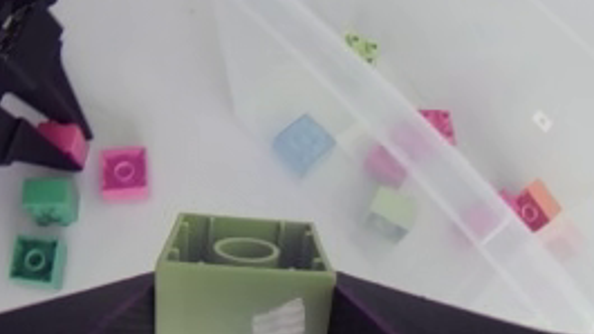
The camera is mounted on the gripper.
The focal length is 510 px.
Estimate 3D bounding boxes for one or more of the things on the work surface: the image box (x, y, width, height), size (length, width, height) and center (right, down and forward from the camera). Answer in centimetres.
teal green block: [9, 235, 58, 54]; [3.8, 3.1, 2.2]; [-16.5, 6.6, 29.8] cm
teal green block: [22, 177, 56, 49]; [3.4, 2.5, 3.1]; [-16.1, 2.9, 31.3] cm

